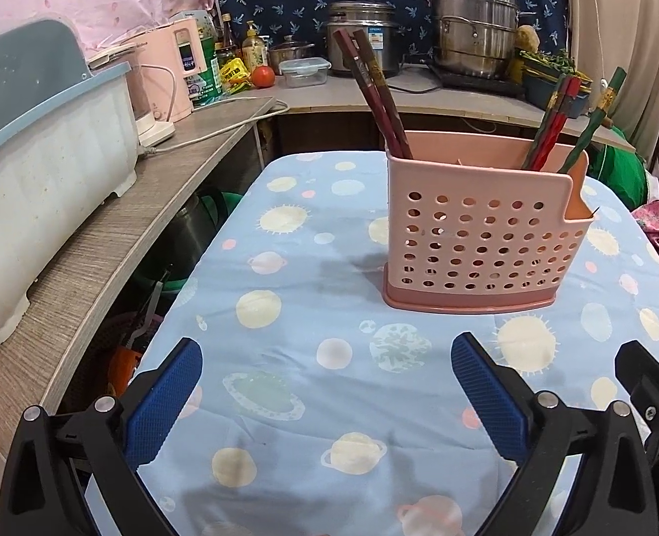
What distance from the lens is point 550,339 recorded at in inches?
8.97

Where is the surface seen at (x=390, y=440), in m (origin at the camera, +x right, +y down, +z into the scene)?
(0.045, 0.127, 0.197)

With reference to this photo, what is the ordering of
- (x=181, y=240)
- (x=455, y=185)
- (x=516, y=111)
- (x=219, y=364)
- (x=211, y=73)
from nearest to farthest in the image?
(x=455, y=185) < (x=219, y=364) < (x=181, y=240) < (x=516, y=111) < (x=211, y=73)

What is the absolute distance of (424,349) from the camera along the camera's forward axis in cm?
24.6

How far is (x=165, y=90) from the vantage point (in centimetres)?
52.7

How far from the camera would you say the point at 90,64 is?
12.66 inches

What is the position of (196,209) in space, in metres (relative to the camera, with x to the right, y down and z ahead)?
(-0.275, -0.118, 0.582)

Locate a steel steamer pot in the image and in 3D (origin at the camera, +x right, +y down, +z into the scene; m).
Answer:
(473,33), at (0.407, -0.639, 0.595)

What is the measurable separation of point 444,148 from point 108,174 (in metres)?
0.390

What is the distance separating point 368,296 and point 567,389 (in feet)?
0.702

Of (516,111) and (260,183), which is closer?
(260,183)

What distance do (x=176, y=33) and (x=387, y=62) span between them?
63.7cm

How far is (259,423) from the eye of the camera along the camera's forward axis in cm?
21.3

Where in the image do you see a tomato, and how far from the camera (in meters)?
[263, 76], 0.799 meters

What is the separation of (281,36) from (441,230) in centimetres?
124.2

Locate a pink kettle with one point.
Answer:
(169,73)

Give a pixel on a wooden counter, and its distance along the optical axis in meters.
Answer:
[124,228], 0.299 meters

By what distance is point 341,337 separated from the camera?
26.4 cm

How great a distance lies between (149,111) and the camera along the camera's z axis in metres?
0.487

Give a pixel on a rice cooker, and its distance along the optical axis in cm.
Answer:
(341,21), 71.1 cm

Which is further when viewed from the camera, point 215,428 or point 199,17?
point 199,17

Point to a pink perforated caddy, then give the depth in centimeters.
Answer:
(478, 233), 20.6 centimeters

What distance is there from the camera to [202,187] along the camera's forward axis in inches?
24.00
